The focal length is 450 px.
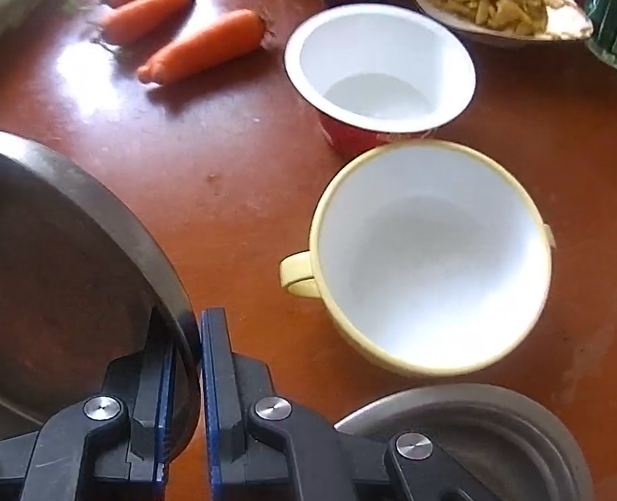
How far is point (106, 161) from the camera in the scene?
27.7 centimetres

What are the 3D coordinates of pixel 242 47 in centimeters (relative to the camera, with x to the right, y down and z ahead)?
(-4.3, -14.8, 30.3)

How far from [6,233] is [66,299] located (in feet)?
0.09

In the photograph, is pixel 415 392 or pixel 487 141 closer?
pixel 415 392

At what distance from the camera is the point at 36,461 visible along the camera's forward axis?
0.192 feet

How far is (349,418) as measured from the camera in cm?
16.7

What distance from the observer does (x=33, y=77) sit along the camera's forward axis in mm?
325

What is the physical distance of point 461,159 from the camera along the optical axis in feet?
0.71

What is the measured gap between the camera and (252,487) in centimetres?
7.0

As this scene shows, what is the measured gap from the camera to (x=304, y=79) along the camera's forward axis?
0.24 m

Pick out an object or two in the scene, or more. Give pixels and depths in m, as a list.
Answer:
- handle (301, 275): 0.198 m
- steel bowl (493, 441): 0.174 m
- dark steel plate (25, 266): 0.120 m

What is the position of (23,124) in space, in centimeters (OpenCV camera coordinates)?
(-22.5, -10.0, 29.7)

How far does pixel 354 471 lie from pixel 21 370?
0.13 meters

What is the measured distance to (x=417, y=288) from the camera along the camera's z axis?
0.766 ft

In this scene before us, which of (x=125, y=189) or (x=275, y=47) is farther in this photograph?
(x=275, y=47)

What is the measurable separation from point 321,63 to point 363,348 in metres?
0.18

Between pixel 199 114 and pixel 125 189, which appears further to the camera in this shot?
pixel 199 114

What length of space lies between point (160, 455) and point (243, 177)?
8.31 inches
